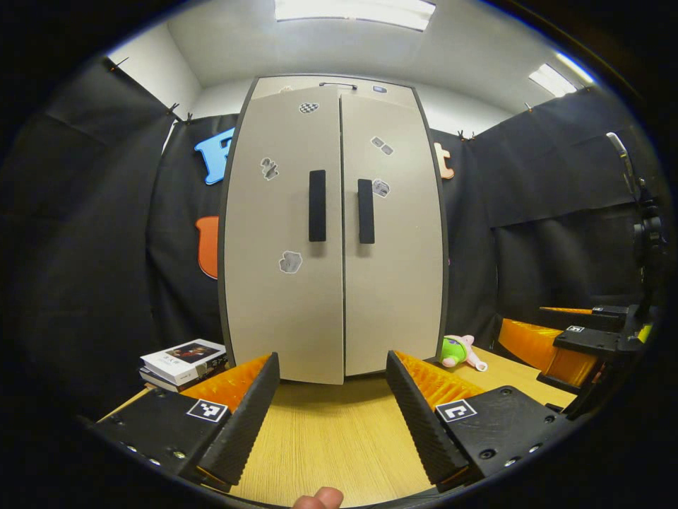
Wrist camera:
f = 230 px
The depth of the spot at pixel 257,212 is 41.0 centimetres.
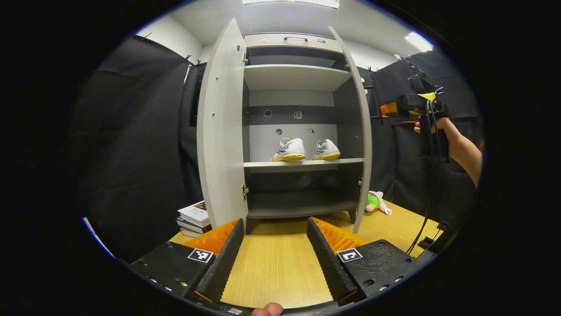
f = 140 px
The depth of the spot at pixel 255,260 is 33.4 centimetres.
